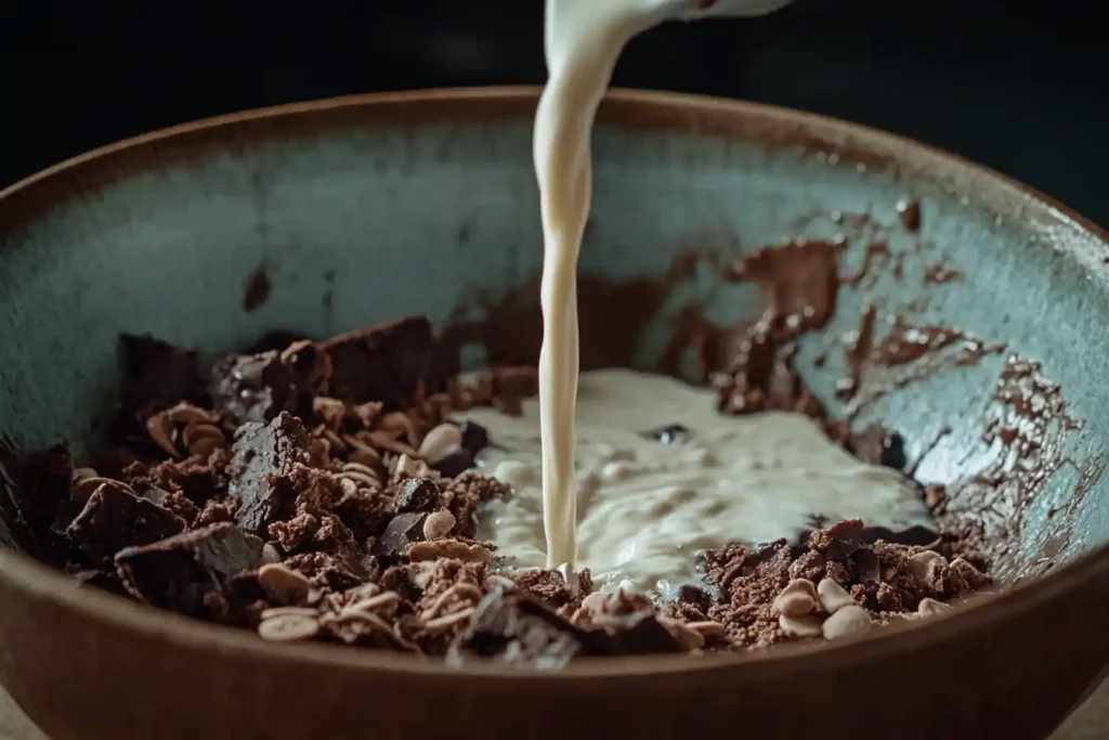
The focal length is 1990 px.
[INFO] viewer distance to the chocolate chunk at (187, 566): 42.1 cm
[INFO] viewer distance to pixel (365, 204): 60.9 cm
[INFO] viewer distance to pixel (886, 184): 60.0 cm
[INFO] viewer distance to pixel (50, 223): 53.4 cm
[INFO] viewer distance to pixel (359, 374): 58.9 cm
